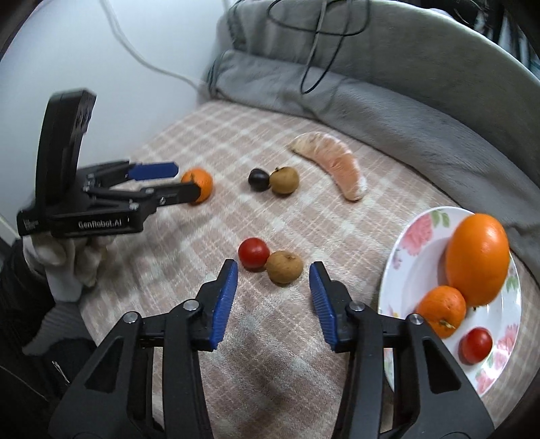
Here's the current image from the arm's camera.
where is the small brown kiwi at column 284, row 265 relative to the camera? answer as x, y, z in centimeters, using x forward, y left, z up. (14.8, -0.9, -3.8)
